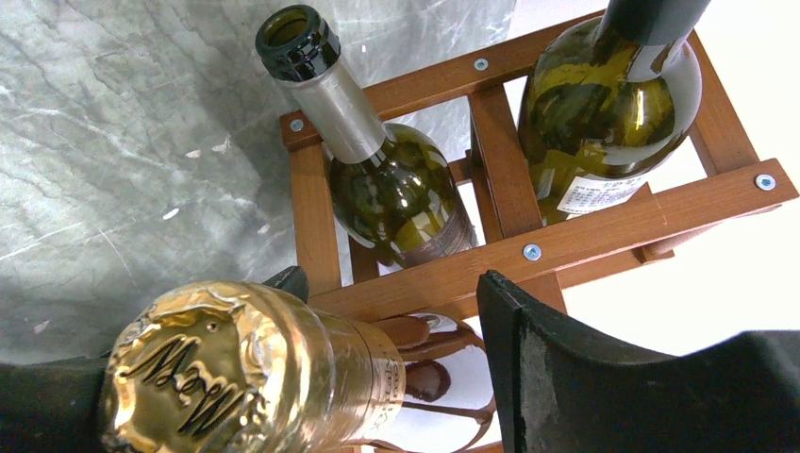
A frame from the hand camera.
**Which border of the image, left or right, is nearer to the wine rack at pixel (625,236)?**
Right.

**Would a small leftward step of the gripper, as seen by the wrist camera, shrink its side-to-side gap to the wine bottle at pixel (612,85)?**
No.

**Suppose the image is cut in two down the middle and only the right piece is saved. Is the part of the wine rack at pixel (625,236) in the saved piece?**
Yes.

